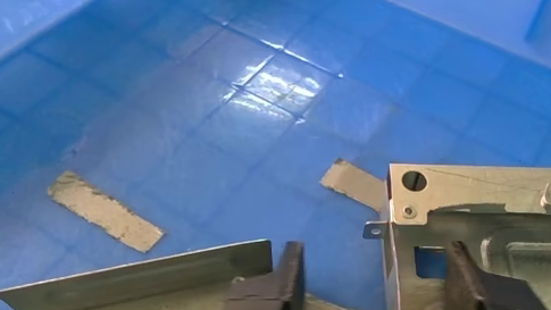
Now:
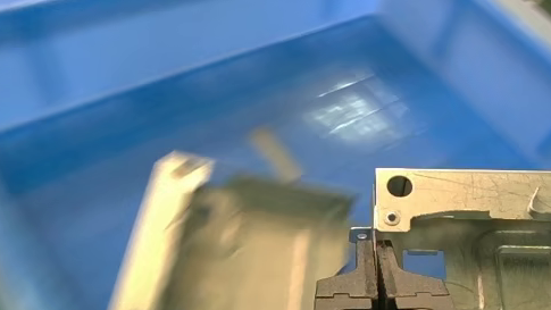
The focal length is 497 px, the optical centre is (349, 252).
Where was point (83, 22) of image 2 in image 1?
out of view
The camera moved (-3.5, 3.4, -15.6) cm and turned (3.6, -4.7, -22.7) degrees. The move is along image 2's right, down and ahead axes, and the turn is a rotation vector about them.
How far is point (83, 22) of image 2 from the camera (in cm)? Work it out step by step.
Same point in image 1: out of view, so can't triangulate
Depth ~ 27.6 cm
